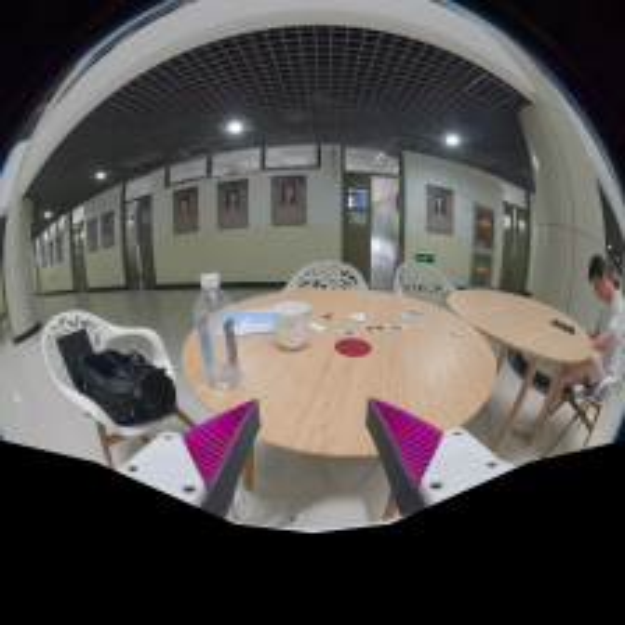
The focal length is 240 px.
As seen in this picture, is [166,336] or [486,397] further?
[166,336]

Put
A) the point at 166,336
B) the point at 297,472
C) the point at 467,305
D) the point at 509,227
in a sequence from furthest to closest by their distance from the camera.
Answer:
the point at 509,227
the point at 166,336
the point at 297,472
the point at 467,305

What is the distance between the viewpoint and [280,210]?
3968 mm

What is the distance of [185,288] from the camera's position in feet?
14.961

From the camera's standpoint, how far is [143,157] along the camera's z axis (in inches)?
105.75

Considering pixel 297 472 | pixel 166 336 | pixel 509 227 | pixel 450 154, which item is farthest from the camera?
pixel 509 227

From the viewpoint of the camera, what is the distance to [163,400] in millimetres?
638

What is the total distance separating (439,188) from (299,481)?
460.2 centimetres

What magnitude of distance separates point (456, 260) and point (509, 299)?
345.9cm

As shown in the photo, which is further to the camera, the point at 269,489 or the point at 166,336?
the point at 166,336

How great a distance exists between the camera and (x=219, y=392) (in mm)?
406

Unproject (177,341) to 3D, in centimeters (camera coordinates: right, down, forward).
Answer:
(-151.8, 33.8, 241.7)

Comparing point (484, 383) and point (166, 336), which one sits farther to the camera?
point (166, 336)

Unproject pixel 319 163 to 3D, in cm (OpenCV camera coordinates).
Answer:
(11.1, -254.9, 364.6)

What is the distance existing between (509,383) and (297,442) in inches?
90.90

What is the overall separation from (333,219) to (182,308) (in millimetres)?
2901

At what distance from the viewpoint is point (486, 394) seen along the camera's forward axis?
1.190 feet

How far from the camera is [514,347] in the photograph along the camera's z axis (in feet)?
1.787

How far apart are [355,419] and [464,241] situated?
4690 millimetres

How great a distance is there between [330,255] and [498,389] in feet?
11.011

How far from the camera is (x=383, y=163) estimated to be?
11.823ft

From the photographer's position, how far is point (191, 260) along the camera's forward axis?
435.4cm

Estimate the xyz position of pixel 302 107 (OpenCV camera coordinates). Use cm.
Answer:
(-11.9, -235.8, 206.2)
